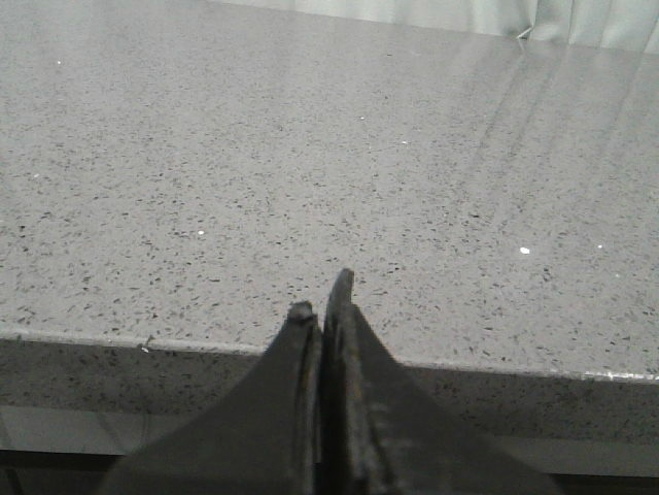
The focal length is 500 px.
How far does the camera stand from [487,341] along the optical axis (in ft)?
0.649

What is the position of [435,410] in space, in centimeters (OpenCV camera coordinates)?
(1.6, 2.8, 7.6)

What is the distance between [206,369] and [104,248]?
7.8 centimetres

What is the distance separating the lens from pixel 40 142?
0.977 ft

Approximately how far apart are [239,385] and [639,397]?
0.178 metres

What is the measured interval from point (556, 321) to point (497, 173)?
5.54 inches

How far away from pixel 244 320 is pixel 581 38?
2.459 ft

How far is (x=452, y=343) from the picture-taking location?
0.195m

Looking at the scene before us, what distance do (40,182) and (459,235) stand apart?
0.217 metres

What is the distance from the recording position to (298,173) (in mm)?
301

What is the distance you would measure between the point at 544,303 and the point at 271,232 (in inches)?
5.04

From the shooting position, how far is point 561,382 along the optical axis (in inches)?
7.44

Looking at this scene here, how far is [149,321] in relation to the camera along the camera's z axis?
187 millimetres

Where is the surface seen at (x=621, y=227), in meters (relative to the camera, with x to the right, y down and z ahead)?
(0.165, 0.002, 0.288)

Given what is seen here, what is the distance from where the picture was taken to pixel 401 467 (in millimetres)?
60

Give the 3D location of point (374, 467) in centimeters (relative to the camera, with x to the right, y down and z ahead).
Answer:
(0.5, 3.0, 6.3)

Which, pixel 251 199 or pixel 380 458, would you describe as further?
pixel 251 199

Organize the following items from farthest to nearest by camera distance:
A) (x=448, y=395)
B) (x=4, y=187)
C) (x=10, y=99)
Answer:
(x=10, y=99) → (x=4, y=187) → (x=448, y=395)

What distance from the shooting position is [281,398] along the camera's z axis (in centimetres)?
7.6

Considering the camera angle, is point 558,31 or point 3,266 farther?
point 558,31

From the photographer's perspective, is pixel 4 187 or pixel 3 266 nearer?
pixel 3 266

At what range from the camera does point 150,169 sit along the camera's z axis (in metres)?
0.284

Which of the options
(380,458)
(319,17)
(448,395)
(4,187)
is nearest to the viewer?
(380,458)
